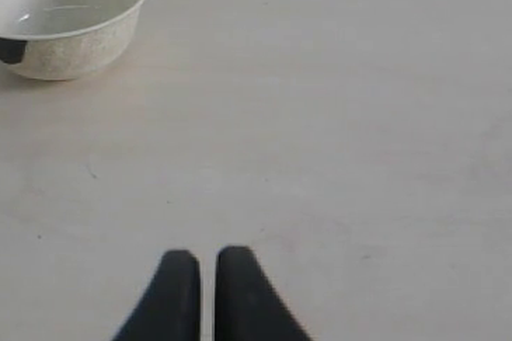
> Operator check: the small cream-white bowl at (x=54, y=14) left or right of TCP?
Confirmed: left.
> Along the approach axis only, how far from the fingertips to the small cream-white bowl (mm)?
The small cream-white bowl is 395 mm ahead.
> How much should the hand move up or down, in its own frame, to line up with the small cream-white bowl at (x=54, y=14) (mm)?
It's 36 mm down.
